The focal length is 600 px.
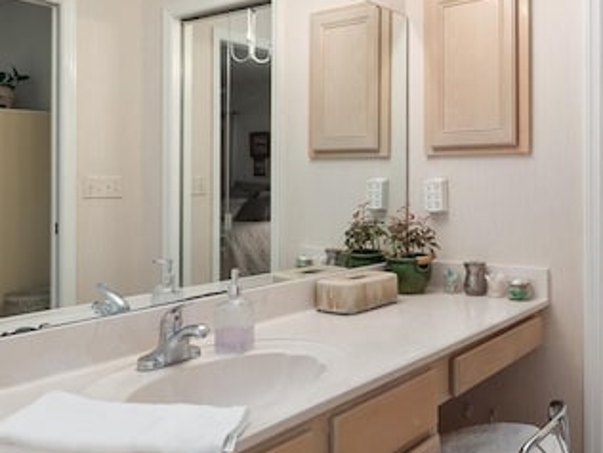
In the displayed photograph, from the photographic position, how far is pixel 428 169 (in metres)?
2.29

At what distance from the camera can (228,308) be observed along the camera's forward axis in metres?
1.57

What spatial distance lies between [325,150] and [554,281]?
0.91 m

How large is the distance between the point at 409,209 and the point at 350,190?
0.30 metres

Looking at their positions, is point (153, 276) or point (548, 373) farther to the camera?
point (548, 373)

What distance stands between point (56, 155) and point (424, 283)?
133 cm

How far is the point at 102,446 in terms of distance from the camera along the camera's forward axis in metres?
0.96

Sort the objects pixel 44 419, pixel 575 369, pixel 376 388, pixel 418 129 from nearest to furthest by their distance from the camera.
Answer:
pixel 44 419 → pixel 376 388 → pixel 575 369 → pixel 418 129

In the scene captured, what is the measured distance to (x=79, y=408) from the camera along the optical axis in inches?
42.8

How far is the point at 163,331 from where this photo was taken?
58.1 inches

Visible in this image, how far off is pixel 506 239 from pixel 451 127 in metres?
0.46

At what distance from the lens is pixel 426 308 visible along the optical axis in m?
1.98

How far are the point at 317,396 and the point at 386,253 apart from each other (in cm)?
115

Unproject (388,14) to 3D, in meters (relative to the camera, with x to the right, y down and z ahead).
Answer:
(0.34, -0.82, 2.25)

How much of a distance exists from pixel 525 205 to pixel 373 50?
0.80 m

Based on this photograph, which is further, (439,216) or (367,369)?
(439,216)

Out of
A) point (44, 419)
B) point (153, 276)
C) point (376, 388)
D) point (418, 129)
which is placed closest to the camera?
point (44, 419)

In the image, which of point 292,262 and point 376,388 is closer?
point 376,388

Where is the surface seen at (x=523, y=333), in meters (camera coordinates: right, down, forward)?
(0.71, 0.34, 1.88)

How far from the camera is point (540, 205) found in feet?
6.51

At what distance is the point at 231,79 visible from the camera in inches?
71.8

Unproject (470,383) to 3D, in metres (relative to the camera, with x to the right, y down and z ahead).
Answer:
(0.47, 0.43, 1.65)

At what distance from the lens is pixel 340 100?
6.99 feet
